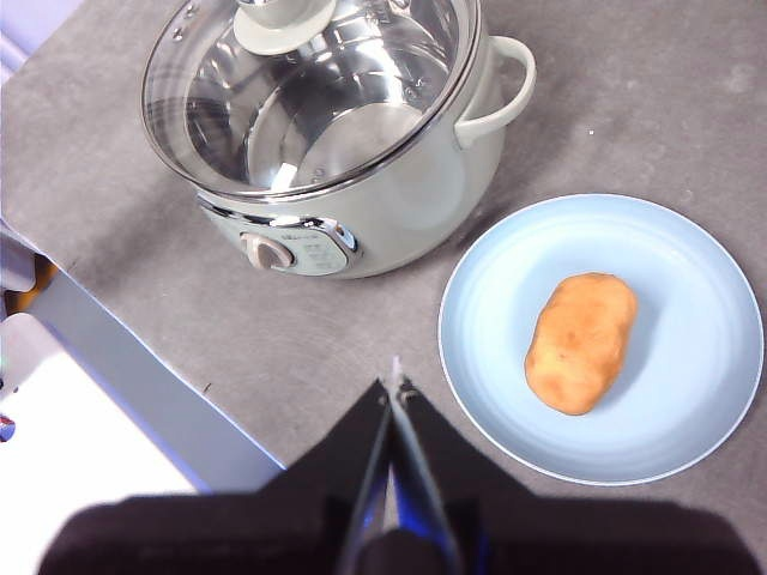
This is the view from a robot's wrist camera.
In a mirrored copy of the camera image, which side of the lid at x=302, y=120 would the potato appear on: left or right?
[a] right
[b] left
Answer:
[b] left
If the arm adds an item to the right end of the row formed by the potato and the lid, which one does it go next to, the potato or the lid?
[a] the potato
[b] the lid
Answer:
[a] the potato
Calling sorted(objects, key=lambda o: o.y) on pixel coordinates with y pointing down, which is last, the lid or the potato?
[a] the lid
[b] the potato
Answer:
[b] the potato
Suppose one were moved onto the camera's line of sight to the other, both keeping their distances. Which of the potato or the lid would be blocked?
[a] the potato
[b] the lid
Answer:
[b] the lid
A caption banner slides in from one edge of the photo. From which edge, bottom or top, must it come to cover the lid before the potato?
[a] bottom
[b] top
Answer:
[b] top
If the camera moved only as far as the lid is away, would it still fall short of the potato?
[a] yes
[b] no
Answer:
[b] no
